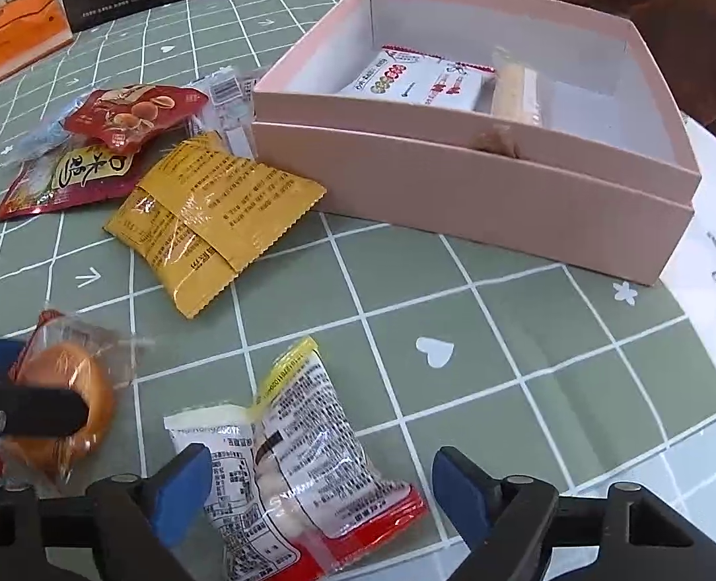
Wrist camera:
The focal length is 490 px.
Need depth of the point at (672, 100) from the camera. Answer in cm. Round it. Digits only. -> 20
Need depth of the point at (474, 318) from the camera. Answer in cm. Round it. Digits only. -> 20
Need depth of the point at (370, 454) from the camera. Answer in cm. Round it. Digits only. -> 17
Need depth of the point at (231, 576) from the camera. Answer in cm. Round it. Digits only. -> 14
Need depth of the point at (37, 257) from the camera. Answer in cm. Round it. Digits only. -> 24
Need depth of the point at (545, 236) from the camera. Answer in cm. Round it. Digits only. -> 21
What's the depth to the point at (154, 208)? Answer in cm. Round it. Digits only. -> 22
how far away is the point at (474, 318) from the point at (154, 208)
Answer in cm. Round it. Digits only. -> 16
